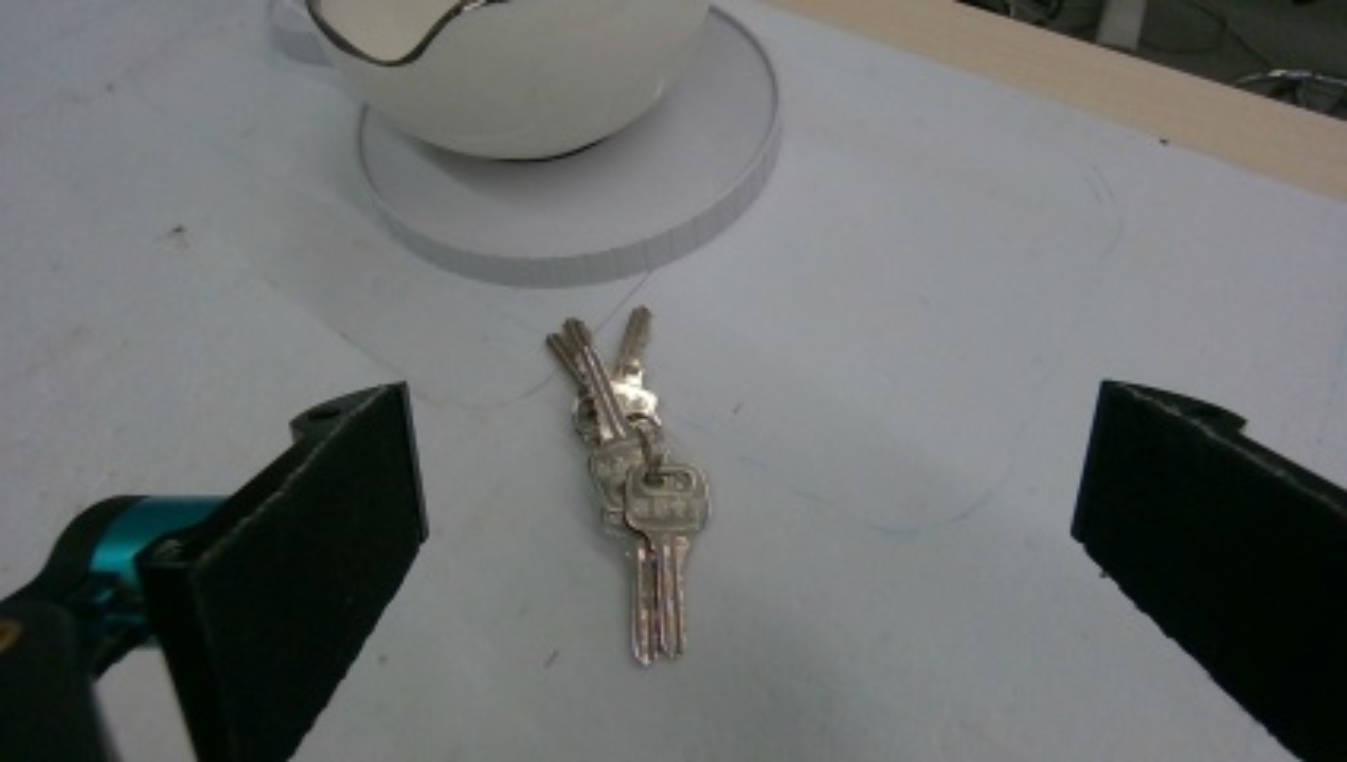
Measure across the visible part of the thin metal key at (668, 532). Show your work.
Physical size ≈ 5.1 cm
Edges: (668, 465), (668, 655)
Size in the image = 655 − 465 = 190 px
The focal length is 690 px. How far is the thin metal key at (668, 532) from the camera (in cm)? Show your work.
Depth = focal length × physical size / size in the image = 690 × 5.1 / 190 = 18.5 cm
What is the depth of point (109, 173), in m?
0.28
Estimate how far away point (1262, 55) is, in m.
1.28
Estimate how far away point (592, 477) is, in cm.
20.4
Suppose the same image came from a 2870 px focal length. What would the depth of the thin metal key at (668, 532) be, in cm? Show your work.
Depth = focal length × physical size / size in the image = 2870 × 5.1 / 190 = 77.0 cm
